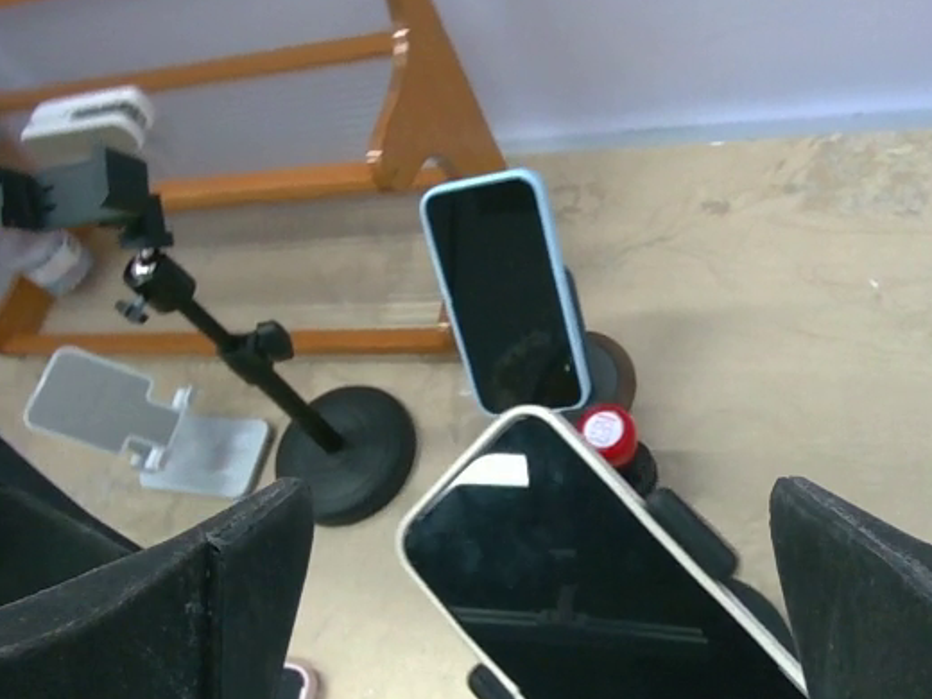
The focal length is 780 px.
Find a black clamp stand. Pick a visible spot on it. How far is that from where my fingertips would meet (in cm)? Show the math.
Where the fingertips would meet: at (540, 492), depth ~ 15.0 cm
Black clamp stand: at (346, 448), depth ~ 57.2 cm
Forward = object depth - fingertip depth = 57.2 - 15.0 = 42.2 cm
Right of the fingertips ~ -14.7 cm
Down from the fingertips ~ 1.1 cm
Distance = sqrt(forward**2 + right**2 + down**2) = sqrt(42.2**2 + (-14.7)**2 + 1.1**2) = 44.7 cm
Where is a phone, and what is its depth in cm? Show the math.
Position in the image: (488, 228)
Edge pixels: (446, 313), (569, 279)
Apparent span = sqrt((569 - 446)**2 + (313 - 279)**2) = 128 px
Real span ~ 8.0 cm
Distance from the camera = focal length * real span / apparent span = 780 * 8.0 / 128 = 48.8 cm
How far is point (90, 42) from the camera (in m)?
0.66
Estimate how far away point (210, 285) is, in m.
0.72
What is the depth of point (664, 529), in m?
0.24
